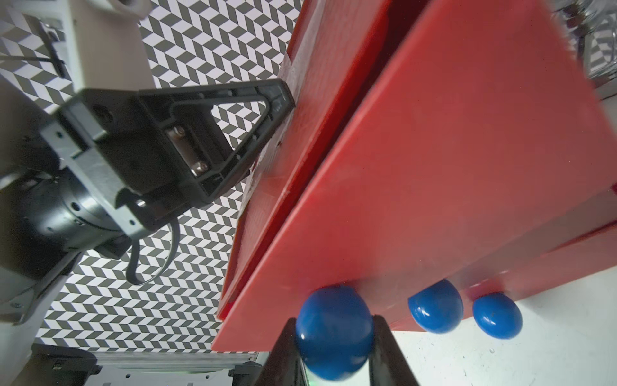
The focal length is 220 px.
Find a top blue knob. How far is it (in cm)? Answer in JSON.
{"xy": [333, 334], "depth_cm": 7.4}
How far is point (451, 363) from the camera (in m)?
0.208
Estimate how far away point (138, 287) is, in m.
0.599
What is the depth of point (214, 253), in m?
0.640
